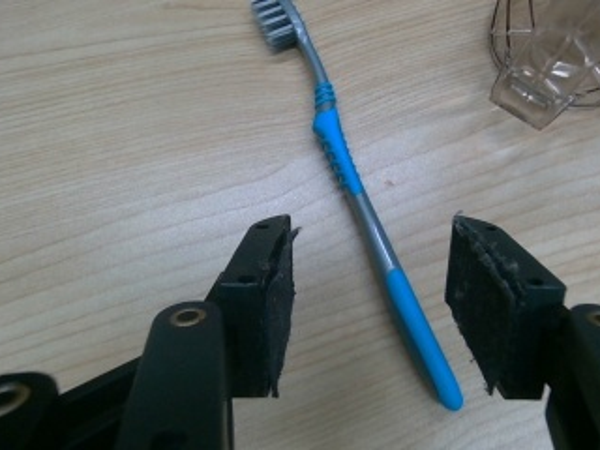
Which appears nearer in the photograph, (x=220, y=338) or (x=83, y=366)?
(x=220, y=338)

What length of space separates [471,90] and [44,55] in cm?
18.9

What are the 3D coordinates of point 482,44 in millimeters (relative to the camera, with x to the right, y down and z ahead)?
(83, -82, 178)

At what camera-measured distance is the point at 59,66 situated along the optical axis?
18.7 centimetres

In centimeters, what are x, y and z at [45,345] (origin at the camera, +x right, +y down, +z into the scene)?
(-8.9, 4.3, 14.9)

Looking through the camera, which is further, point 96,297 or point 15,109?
point 15,109

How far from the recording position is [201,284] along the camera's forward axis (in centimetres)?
15.2

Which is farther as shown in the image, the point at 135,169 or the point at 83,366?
the point at 135,169

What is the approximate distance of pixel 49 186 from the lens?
169 millimetres

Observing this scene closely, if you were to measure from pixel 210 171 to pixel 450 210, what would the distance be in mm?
96

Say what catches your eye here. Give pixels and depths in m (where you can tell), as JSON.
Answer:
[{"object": "clear ribbed glass mug", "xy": [591, 47]}, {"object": "blue-and-grey plastic toothbrush", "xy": [360, 205], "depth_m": 0.149}]

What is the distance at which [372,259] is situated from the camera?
151mm

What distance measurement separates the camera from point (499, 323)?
7.5 centimetres

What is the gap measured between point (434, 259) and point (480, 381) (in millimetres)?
45

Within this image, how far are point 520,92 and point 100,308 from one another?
184mm

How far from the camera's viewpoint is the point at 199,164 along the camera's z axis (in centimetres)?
16.8

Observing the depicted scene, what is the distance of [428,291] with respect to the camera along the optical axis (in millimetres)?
146

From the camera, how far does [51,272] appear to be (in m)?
0.158
